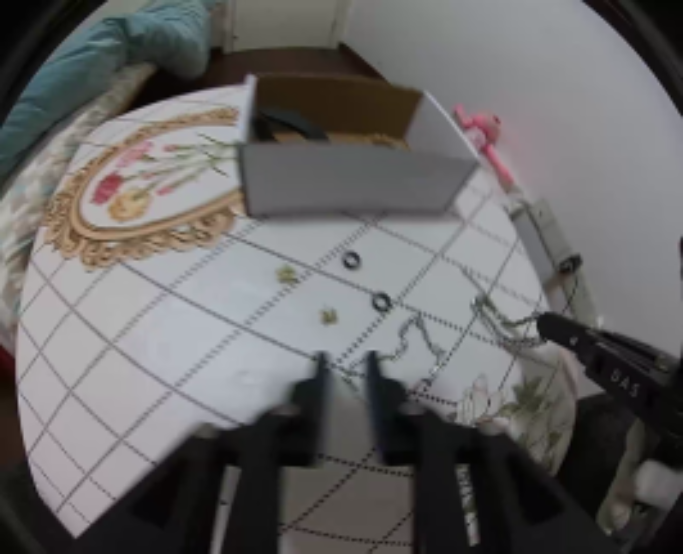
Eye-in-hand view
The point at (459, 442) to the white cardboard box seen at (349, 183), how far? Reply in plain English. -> About 16.9 cm apart.
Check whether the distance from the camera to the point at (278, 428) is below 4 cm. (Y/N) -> N
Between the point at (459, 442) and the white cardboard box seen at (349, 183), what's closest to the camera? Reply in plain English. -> It looks like the point at (459, 442) is nearer.
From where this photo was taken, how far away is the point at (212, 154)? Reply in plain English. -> Roughly 20.9 cm.
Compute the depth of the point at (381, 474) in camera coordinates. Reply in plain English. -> Estimated at 13.7 cm.
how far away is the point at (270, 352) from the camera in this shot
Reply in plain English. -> Close to 15.6 cm.
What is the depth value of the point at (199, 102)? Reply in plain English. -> 24.4 cm or so.
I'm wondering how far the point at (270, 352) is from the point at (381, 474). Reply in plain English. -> Close to 10.8 cm.
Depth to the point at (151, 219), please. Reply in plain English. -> Estimated at 17.1 cm.
